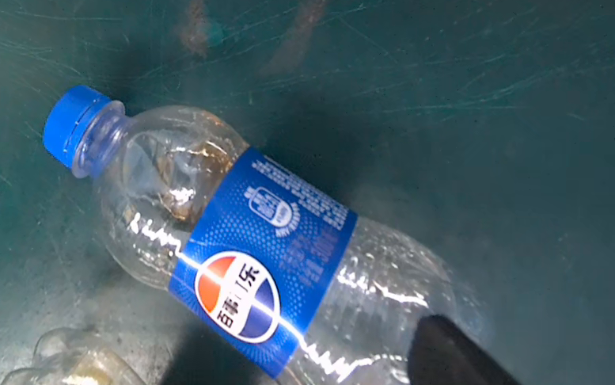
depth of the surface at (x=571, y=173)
around 8.8 inches

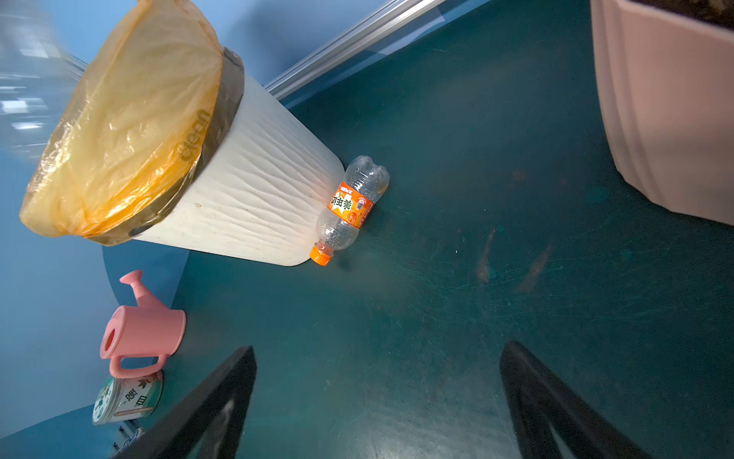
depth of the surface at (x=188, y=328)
around 23.2 inches

